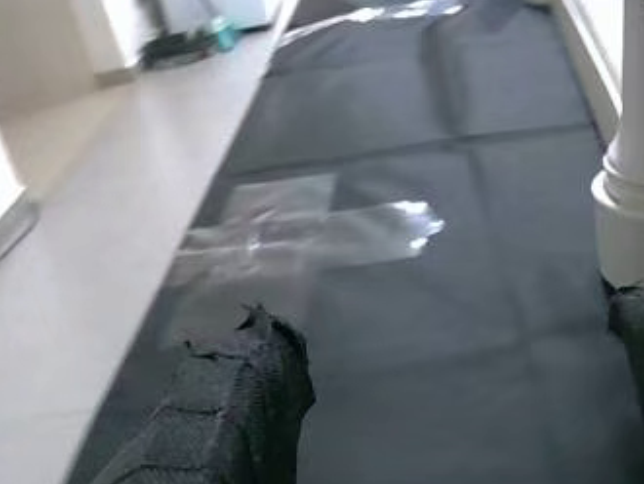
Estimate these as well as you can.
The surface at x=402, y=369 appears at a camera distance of 26.7 centimeters.
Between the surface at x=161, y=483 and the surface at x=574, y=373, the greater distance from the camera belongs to the surface at x=574, y=373.
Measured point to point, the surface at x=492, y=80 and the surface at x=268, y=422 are 47.2 centimeters apart.
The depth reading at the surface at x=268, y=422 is 8.6 centimeters.
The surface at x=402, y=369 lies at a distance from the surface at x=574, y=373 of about 5.7 centimeters.
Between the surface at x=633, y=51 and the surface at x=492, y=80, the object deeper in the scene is the surface at x=492, y=80.
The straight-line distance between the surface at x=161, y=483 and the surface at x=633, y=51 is 22.7 centimeters.
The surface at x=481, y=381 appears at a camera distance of 25.3 centimeters.
